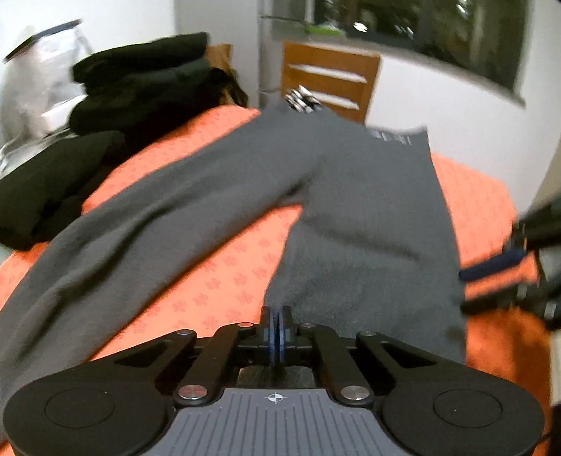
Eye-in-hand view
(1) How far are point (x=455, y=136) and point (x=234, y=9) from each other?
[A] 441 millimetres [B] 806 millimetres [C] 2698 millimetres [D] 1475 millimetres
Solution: D
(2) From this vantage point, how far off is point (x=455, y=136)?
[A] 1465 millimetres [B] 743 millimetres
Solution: A
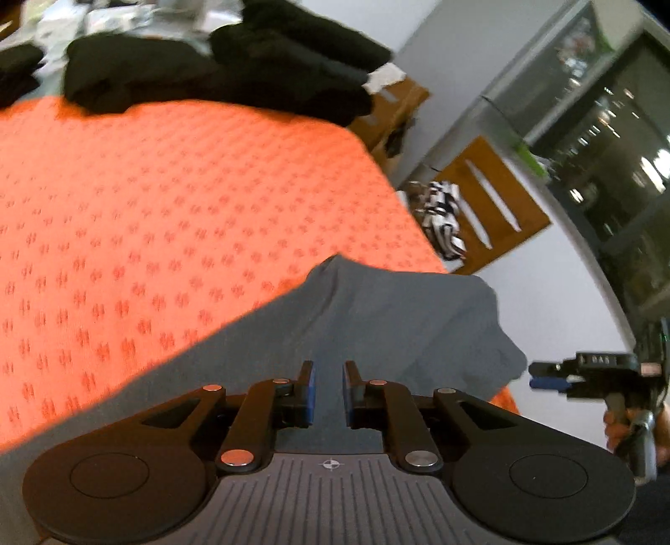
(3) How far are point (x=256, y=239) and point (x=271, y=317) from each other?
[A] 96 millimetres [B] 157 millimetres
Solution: A
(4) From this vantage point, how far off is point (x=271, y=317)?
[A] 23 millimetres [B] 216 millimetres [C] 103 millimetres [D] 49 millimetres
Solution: B
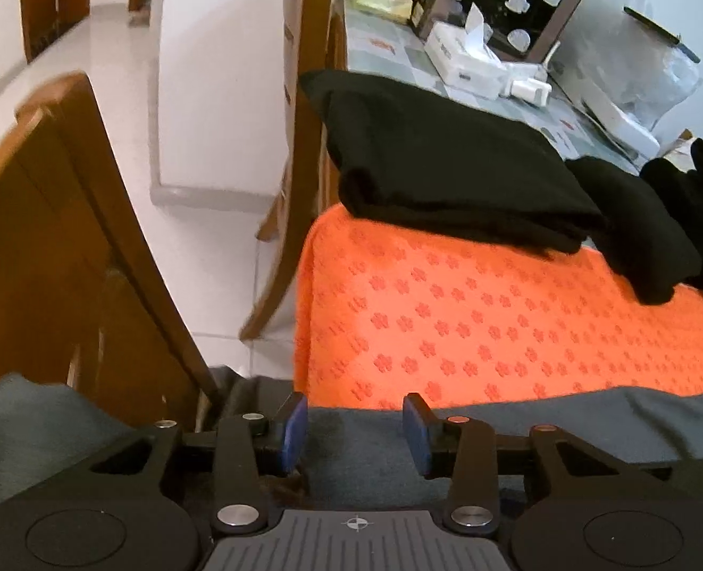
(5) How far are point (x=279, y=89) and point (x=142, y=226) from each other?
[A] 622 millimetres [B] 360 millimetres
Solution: A
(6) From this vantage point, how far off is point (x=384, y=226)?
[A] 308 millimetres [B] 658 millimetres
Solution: A
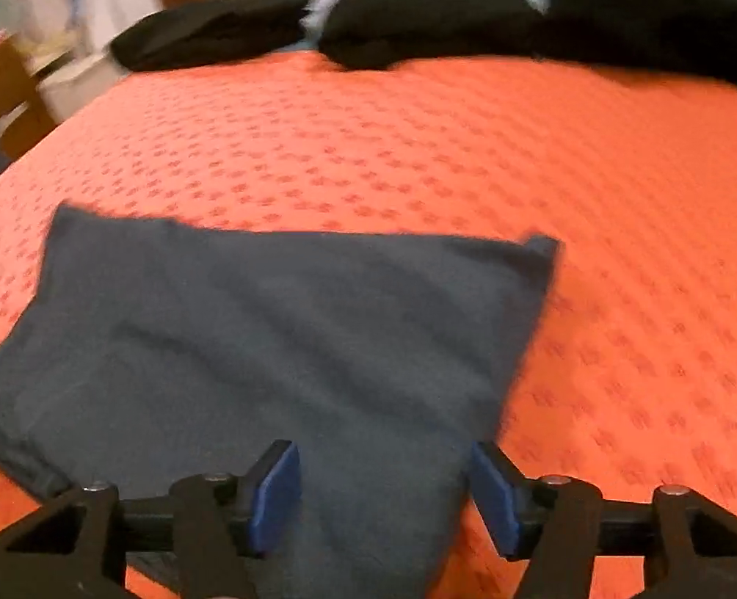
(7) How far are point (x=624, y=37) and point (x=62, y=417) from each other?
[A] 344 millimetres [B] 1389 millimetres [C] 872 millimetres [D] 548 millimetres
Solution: D
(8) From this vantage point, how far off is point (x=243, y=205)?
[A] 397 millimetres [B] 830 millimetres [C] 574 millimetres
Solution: A
